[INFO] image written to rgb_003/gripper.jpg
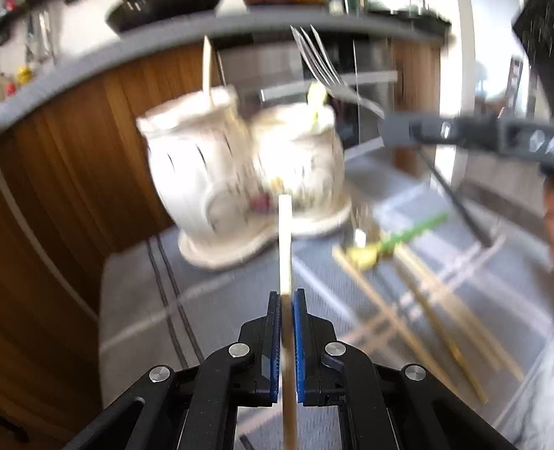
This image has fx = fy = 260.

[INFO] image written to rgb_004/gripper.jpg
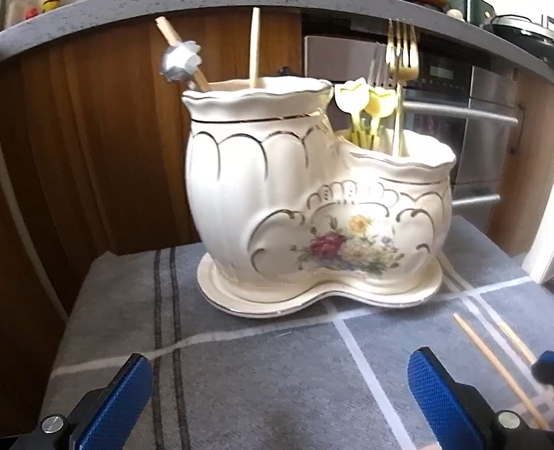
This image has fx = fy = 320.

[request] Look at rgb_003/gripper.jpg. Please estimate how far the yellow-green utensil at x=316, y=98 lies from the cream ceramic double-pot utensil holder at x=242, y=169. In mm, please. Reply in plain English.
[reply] About 112 mm.
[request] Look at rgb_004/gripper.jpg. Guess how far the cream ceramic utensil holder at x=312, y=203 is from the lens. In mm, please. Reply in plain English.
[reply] Roughly 169 mm from the viewpoint.
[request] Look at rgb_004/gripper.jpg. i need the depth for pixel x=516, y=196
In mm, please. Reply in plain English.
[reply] Roughly 795 mm.
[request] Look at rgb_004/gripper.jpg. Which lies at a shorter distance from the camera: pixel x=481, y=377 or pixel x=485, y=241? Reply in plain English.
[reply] Pixel x=481, y=377 is in front.
